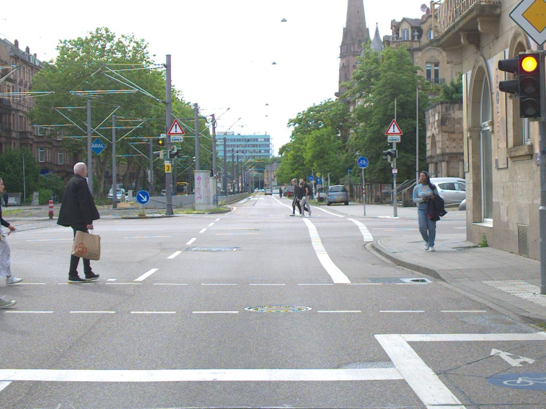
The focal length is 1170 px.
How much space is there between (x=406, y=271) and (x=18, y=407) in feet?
42.9

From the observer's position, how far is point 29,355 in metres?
9.89

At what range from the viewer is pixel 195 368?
9288 millimetres

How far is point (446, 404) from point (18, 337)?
4781 millimetres

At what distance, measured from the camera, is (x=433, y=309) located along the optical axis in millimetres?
13505

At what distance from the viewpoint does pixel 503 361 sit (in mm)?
9599

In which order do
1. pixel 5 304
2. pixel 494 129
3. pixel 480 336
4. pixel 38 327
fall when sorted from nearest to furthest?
pixel 480 336, pixel 38 327, pixel 5 304, pixel 494 129

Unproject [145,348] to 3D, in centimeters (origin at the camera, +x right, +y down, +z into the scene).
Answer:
(-114, 127, 1040)

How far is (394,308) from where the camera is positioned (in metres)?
13.6

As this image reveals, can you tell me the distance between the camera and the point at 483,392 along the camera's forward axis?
27.0 feet

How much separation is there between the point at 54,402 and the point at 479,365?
349cm

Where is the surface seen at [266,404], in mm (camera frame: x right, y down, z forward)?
(-44, 1323, 7771)

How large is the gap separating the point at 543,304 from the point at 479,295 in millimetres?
1519

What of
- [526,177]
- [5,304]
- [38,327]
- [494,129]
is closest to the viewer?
[38,327]

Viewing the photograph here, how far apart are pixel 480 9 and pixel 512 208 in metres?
3.90

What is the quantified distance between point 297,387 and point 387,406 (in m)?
0.85

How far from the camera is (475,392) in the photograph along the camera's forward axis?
8.28 meters

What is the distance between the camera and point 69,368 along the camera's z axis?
30.4 feet

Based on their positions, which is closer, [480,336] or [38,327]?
[480,336]

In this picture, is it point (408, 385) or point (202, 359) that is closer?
point (408, 385)

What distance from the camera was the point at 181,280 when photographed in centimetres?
1815

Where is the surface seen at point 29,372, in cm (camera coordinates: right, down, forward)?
(-189, 129, 907)

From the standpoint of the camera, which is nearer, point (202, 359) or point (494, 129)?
point (202, 359)
